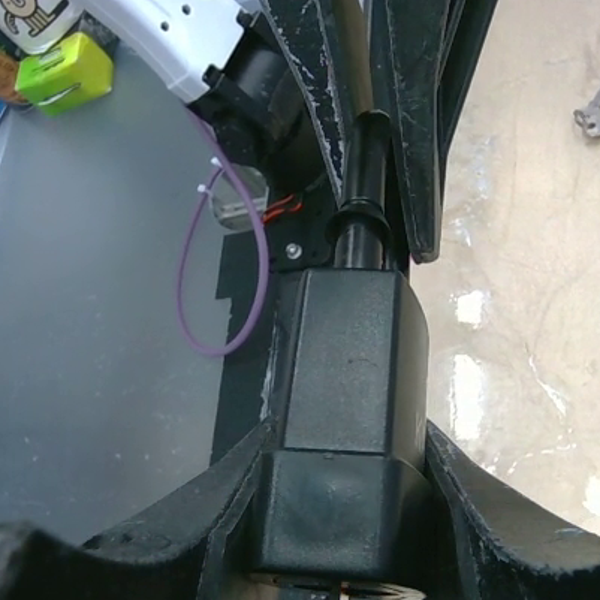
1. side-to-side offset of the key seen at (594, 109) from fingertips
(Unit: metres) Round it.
Roughly 0.18 metres right.
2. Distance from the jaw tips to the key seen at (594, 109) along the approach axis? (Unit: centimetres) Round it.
34 centimetres.
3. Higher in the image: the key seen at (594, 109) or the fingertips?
In the image, the key seen at (594, 109) appears higher than the fingertips.
